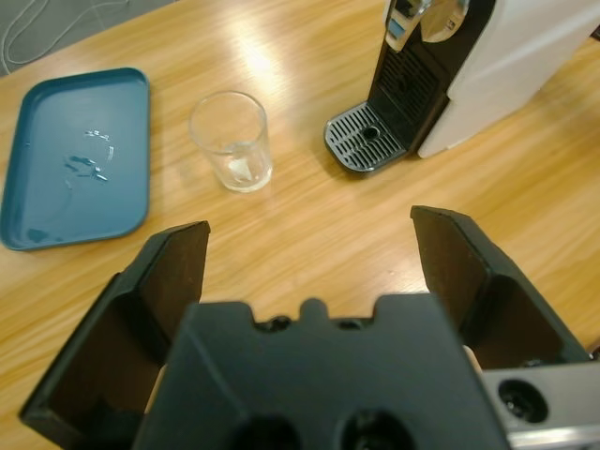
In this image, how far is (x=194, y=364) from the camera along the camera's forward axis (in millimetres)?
47

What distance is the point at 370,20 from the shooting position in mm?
415

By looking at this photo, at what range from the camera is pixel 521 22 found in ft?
0.613

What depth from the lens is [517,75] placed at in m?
0.262

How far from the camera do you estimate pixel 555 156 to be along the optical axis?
0.352 m

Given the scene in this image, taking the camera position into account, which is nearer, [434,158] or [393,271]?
[393,271]

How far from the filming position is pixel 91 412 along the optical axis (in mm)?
58

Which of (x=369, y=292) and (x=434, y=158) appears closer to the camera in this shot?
(x=369, y=292)

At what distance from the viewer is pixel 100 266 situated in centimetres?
30.2

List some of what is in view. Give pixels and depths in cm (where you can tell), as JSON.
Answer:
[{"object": "teal tray", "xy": [37, 178], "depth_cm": 33.0}, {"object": "clear glass tumbler", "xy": [232, 141]}, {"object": "white coffee machine", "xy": [512, 56], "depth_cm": 22.3}]

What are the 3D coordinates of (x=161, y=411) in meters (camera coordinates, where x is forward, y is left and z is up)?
(0.042, 0.022, -0.026)

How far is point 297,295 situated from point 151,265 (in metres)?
0.224

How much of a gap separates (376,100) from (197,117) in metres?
0.200

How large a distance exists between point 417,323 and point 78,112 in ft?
1.566

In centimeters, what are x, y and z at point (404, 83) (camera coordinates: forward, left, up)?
(27.2, -9.6, 15.6)

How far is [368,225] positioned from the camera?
1.054 feet

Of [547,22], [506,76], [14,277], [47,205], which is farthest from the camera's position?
[47,205]

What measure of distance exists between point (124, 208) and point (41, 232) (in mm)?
95
